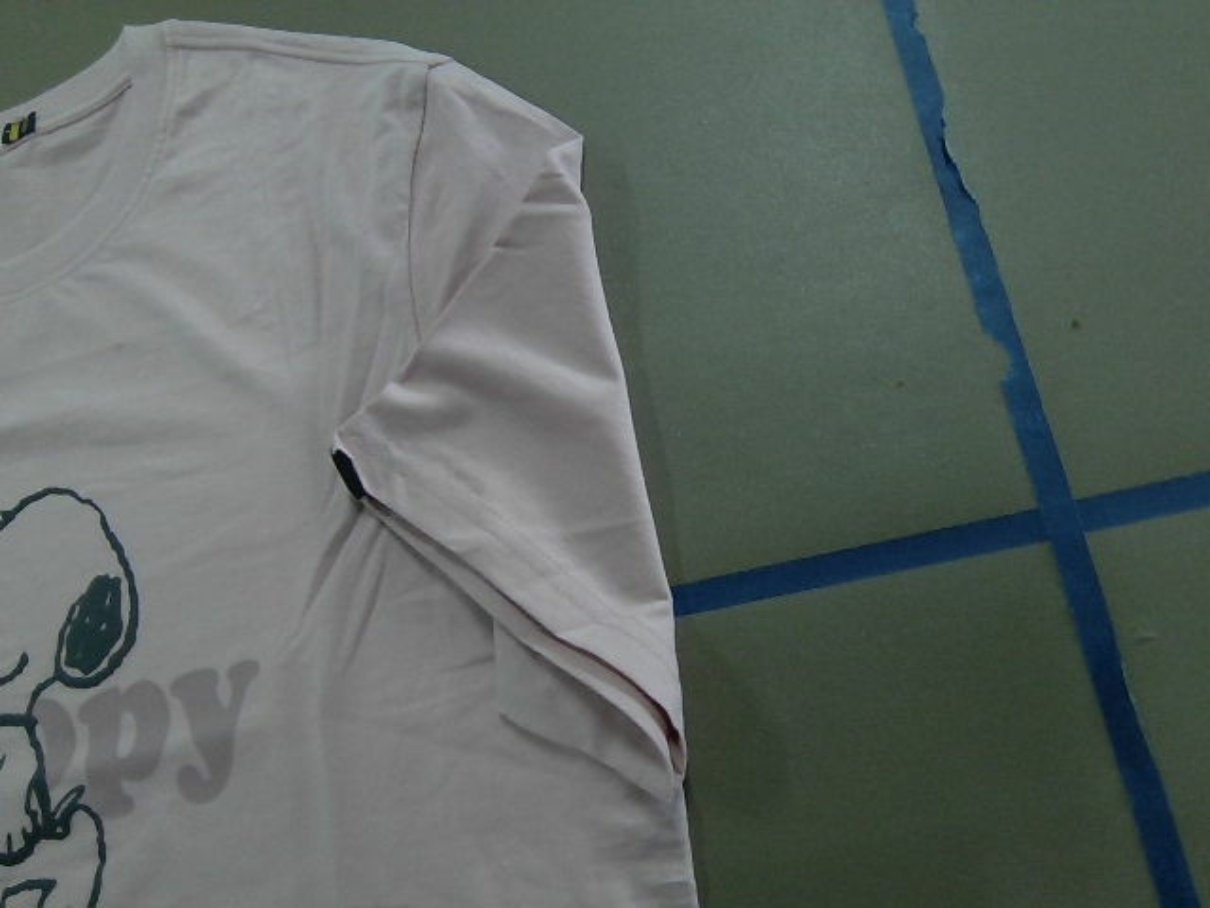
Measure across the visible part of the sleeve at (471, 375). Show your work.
Physical span ≈ 23.1 cm
Edges: (423, 123), (542, 736)
Span in the image = √((542 − 423)² + (736 − 123)²) = 624 px
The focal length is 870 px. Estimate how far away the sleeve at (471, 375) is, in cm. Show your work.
Distance from the camera = focal length × physical span / span in the image = 870 × 23.1 / 624 = 32.2 cm
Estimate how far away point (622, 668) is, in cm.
26.2
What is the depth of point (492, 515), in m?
0.290
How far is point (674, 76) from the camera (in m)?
0.321
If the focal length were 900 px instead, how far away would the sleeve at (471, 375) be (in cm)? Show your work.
Distance from the camera = focal length × physical span / span in the image = 900 × 23.1 / 624 = 33.3 cm
